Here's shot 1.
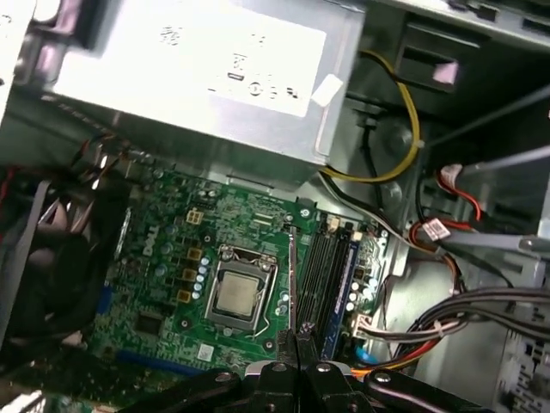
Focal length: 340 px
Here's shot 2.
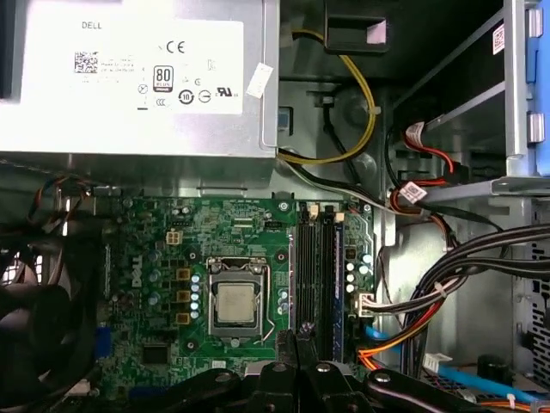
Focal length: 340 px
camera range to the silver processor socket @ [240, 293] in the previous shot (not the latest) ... 289mm
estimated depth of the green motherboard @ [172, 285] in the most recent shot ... 288mm
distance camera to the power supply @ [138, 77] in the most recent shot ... 150mm
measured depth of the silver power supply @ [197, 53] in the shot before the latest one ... 157mm
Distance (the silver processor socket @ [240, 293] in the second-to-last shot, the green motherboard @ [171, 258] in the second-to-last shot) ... 66mm
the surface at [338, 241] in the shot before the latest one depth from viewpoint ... 293mm
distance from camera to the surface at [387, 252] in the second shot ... 312mm
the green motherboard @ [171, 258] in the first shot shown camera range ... 294mm
